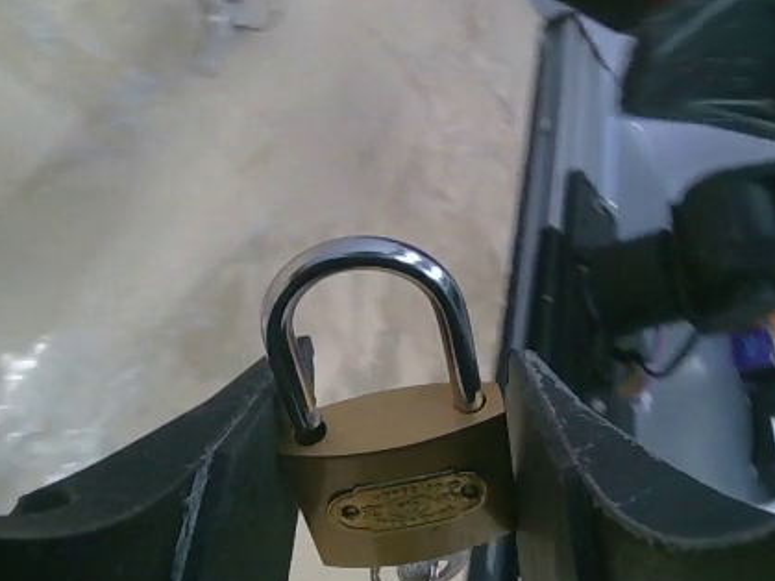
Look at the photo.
Q1. I'm about to grab the padlock at (402, 480). How wide is it?
A1. 35 mm

Q2. What's the length of the vector from the steel shackle at (365, 252) to the padlock at (402, 480)?
A2. 40 mm

Q3. Guess how far the padlock at (402, 480) is from the lens.
A3. 114 mm

